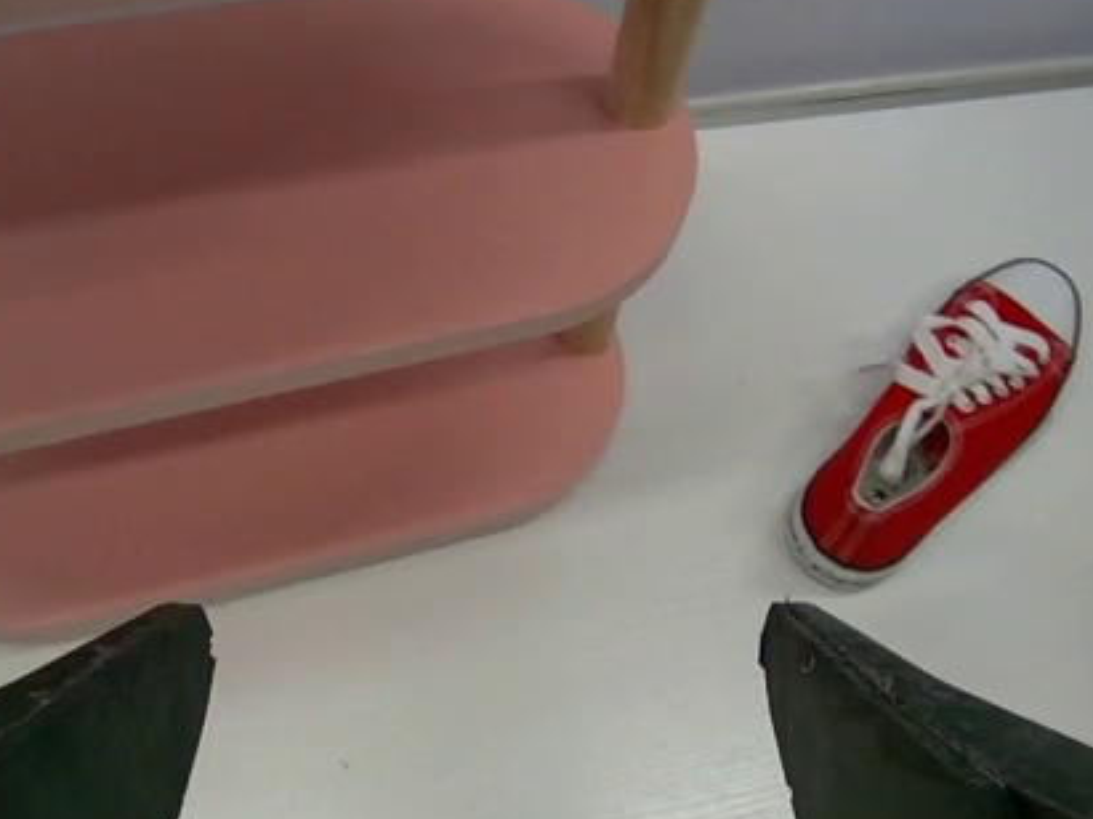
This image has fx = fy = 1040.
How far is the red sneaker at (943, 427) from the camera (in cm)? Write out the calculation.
Physical size ≈ 7.5 cm
Endpoints: (888, 388), (999, 467)
Size in pixels = √((999 − 888)² + (467 − 388)²) = 136 px
Distance from the camera = focal length × physical size / size in pixels = 1040 × 7.5 / 136 = 57.4 cm
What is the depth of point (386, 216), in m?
0.389
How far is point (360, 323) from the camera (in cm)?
37.0
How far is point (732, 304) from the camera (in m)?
0.628
